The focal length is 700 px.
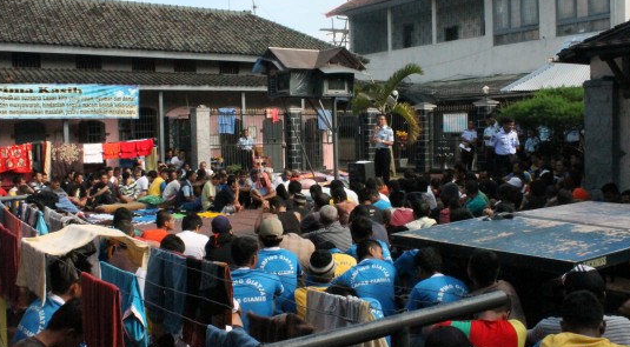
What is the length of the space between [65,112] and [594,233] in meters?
18.4

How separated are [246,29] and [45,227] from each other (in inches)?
887

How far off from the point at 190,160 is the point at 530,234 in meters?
16.2

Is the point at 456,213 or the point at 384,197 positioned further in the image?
the point at 384,197

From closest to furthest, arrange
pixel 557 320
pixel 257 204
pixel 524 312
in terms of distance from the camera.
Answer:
pixel 557 320 < pixel 524 312 < pixel 257 204

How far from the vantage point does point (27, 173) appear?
1793 centimetres

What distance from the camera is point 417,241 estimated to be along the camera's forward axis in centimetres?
566

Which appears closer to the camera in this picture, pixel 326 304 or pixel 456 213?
pixel 326 304

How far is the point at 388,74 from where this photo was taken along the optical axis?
109ft

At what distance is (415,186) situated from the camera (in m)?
11.6

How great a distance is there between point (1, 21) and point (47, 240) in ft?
65.2

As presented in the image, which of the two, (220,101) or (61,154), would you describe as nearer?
(61,154)

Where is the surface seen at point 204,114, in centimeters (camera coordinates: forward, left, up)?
(2038, 323, 172)

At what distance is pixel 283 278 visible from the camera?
5718 millimetres

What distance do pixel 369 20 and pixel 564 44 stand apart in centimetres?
1222

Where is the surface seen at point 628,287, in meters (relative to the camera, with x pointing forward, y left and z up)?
(5.99, -2.66, -0.97)

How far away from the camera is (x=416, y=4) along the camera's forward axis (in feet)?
104

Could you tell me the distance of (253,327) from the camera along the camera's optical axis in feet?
13.7

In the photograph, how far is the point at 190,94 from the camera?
85.6 feet

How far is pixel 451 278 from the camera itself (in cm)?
504

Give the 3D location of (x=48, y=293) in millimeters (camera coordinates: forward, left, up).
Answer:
(5354, 2046, -923)

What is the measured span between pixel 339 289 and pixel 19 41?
2038 centimetres

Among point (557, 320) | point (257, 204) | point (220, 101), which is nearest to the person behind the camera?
point (557, 320)
